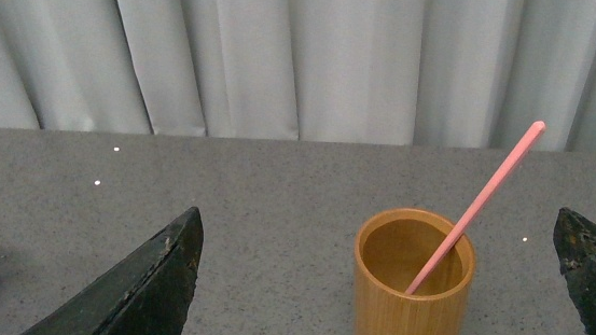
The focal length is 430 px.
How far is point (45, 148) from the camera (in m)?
0.618
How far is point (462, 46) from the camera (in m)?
0.577
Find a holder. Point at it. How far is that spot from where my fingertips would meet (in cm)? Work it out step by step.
Where the fingertips would meet: pixel (368, 218), depth ≈ 10.0 cm
Holder: pixel (412, 304), depth ≈ 26.3 cm
Ahead = object depth - fingertip depth = 26.3 - 10.0 = 16.3 cm
Right of the fingertips ≈ 4.0 cm
Down from the fingertips ≈ 8.9 cm
Total distance = √(ahead² + right² + down²) = √(16.3² + 4.0² + 8.9²) = 19.0 cm
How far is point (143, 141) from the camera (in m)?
0.632
